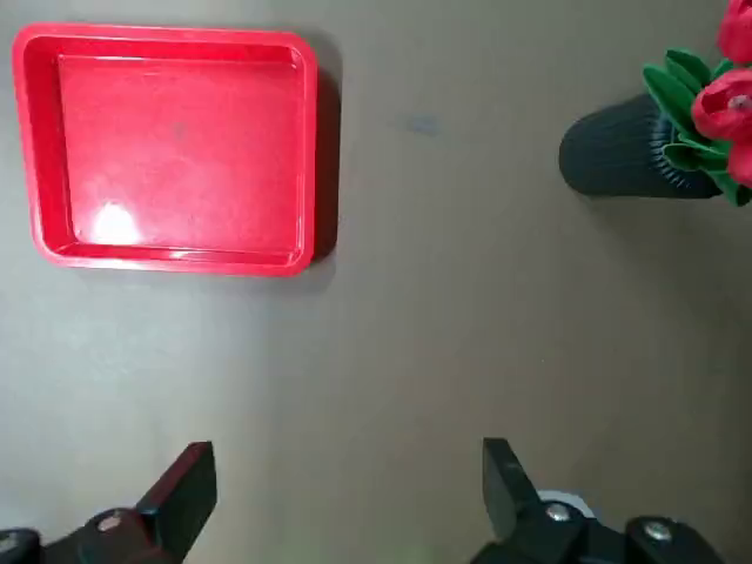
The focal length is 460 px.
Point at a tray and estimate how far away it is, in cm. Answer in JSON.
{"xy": [170, 148], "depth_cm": 53.3}
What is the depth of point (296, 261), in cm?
52.2
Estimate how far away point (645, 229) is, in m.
0.537
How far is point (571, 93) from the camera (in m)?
0.510
